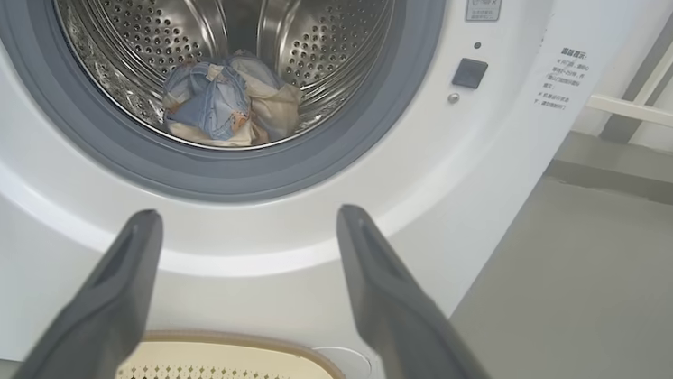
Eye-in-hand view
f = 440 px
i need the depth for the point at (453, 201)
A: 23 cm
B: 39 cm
B: 39 cm
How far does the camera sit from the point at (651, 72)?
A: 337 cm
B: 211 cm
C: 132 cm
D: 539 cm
C: 132 cm
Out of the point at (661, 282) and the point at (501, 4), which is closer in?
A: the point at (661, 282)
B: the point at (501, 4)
B: the point at (501, 4)
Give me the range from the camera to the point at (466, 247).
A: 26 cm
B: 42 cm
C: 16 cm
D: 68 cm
B: 42 cm
